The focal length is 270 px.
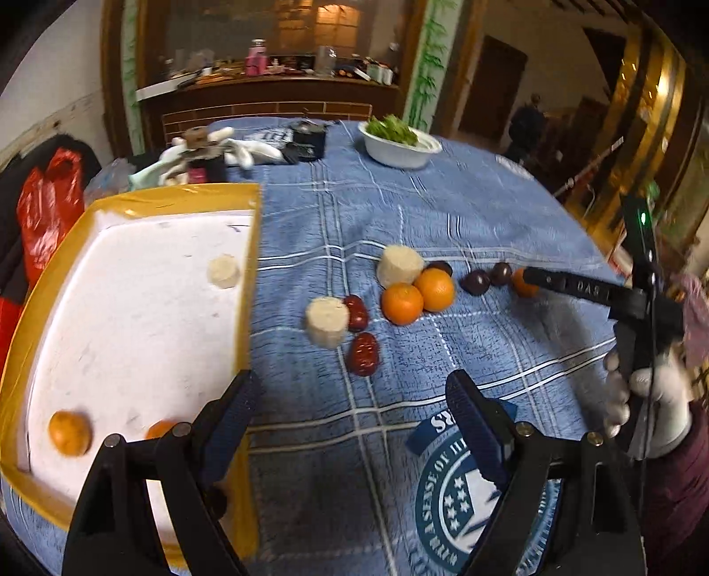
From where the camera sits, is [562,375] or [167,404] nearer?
[167,404]

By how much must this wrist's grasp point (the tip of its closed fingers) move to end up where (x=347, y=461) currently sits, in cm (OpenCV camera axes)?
(-0.3, 6.1, 1.0)

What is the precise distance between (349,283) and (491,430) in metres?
0.177

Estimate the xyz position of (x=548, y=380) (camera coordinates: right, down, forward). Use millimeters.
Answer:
(180, 76, 195)

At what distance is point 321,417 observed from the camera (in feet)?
0.518

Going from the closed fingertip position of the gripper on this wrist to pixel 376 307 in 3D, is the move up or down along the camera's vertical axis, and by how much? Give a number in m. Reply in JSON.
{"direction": "up", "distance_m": 0.028}

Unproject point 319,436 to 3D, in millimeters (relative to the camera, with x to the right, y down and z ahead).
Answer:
(-20, 84, 150)

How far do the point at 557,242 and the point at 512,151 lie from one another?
10.159ft

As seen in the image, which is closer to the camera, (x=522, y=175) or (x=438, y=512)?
(x=438, y=512)

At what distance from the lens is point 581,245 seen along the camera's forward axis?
37.9 centimetres

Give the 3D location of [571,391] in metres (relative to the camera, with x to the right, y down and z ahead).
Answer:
(0.212, 0.090, 0.189)

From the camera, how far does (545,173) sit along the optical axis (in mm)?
2294

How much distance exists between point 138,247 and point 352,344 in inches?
9.78

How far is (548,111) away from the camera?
6.488 ft

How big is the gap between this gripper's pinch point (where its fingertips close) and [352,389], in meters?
0.048

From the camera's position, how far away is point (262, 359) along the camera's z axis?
179 millimetres

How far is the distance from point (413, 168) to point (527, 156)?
3.123 meters

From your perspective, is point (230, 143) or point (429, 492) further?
point (230, 143)

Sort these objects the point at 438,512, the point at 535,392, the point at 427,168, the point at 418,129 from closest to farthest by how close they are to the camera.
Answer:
the point at 438,512, the point at 535,392, the point at 427,168, the point at 418,129

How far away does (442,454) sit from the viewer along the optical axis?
0.150 m

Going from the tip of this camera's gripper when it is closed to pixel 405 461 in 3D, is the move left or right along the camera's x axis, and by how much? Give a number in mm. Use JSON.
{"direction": "right", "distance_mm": 32}

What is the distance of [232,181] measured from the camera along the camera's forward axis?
33.0cm

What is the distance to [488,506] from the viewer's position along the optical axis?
12.6cm

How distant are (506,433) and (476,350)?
0.155 meters

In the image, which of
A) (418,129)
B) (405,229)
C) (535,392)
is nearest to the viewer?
(535,392)

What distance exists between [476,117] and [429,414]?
496.6 cm

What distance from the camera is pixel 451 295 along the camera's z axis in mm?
214
